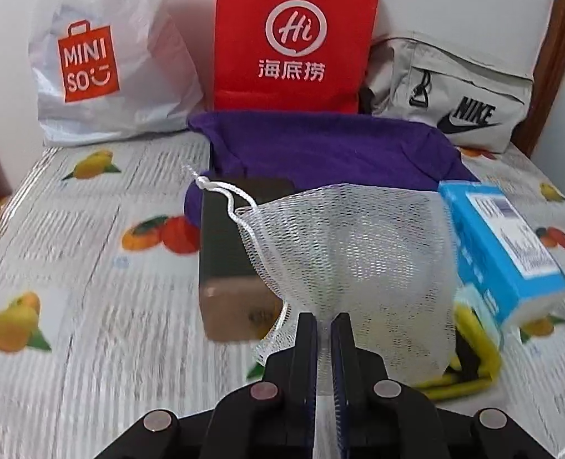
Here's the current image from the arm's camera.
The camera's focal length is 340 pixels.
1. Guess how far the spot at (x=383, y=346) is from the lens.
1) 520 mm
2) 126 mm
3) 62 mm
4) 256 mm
2) 126 mm
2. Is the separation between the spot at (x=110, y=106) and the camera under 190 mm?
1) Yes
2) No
2) No
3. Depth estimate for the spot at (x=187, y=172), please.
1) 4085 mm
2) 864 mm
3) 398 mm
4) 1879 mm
3) 398 mm
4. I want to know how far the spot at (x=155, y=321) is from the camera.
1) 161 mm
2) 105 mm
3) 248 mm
3) 248 mm
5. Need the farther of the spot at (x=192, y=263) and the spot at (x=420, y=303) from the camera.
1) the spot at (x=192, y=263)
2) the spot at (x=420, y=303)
1) the spot at (x=192, y=263)
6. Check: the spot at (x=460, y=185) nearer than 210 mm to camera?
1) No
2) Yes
1) No
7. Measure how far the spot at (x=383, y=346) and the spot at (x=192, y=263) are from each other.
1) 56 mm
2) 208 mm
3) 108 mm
2) 208 mm
